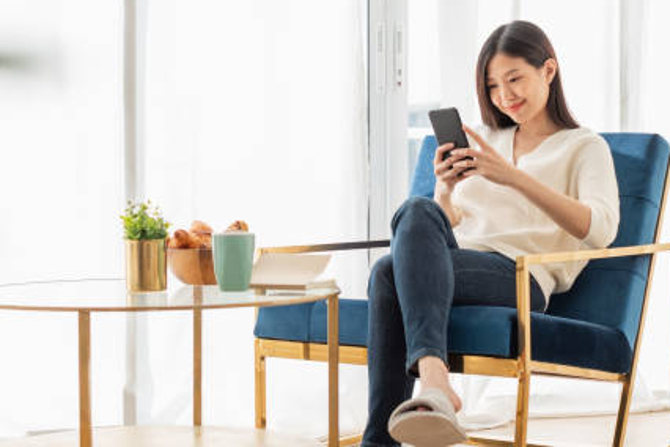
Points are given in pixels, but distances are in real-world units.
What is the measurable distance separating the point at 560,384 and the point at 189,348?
1203 mm

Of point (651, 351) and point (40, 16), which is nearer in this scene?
point (40, 16)

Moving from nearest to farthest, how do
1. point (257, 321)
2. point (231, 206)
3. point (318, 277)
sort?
point (318, 277), point (257, 321), point (231, 206)

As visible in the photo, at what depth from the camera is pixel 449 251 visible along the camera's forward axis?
225cm

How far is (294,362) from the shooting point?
10.6ft

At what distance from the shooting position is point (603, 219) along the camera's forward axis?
238 cm

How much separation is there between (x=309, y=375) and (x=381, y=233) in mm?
533

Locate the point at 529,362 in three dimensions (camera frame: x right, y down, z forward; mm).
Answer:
(375, 269, 2150)

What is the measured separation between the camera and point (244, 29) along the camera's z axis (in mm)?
3139

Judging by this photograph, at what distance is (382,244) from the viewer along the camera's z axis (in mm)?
2831

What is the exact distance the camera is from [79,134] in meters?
2.83

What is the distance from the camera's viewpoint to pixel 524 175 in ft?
7.64

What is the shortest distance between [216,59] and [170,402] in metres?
0.96

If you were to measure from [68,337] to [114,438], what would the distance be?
635 millimetres

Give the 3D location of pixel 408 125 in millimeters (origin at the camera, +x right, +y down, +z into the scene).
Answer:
(236, -317, 3581)

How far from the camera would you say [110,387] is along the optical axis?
2.91 metres

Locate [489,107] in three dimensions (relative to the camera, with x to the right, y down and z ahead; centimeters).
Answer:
(37, -28, 268)

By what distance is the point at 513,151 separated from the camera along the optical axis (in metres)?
2.65

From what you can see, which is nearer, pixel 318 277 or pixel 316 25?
pixel 318 277

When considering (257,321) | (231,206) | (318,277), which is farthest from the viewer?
(231,206)

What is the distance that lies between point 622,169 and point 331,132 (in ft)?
3.21

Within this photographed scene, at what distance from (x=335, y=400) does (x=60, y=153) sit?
115 centimetres
